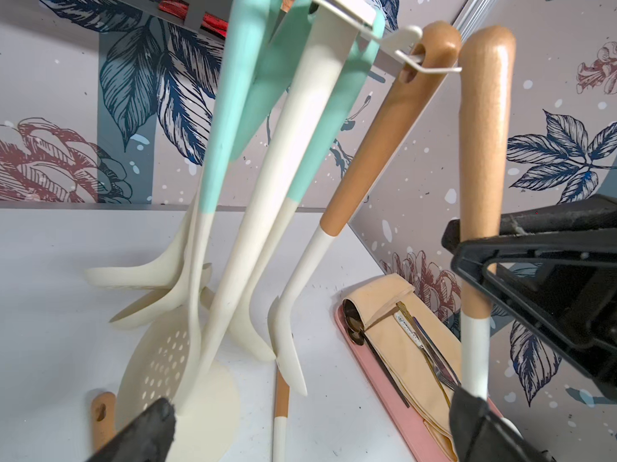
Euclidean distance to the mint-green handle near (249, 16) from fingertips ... 0.146 m
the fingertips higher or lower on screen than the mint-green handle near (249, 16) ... lower
